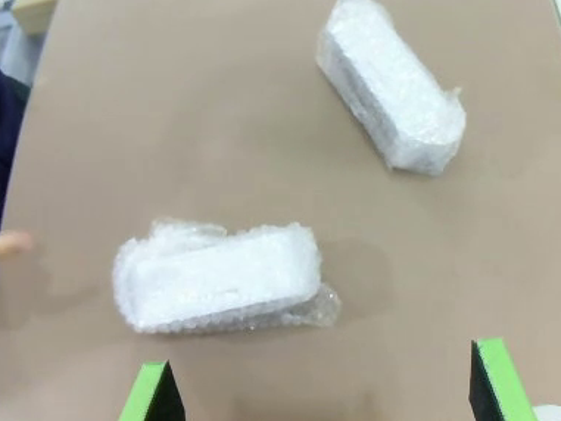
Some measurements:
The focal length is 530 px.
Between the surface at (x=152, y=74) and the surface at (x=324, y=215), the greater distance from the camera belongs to the surface at (x=152, y=74).
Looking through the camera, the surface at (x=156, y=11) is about 57.9 cm away.
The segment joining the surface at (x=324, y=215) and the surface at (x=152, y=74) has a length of 24.3 cm.
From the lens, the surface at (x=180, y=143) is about 51.6 cm away.
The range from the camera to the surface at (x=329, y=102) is 51.2 cm.
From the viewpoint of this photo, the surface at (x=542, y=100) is 48.9 cm away.
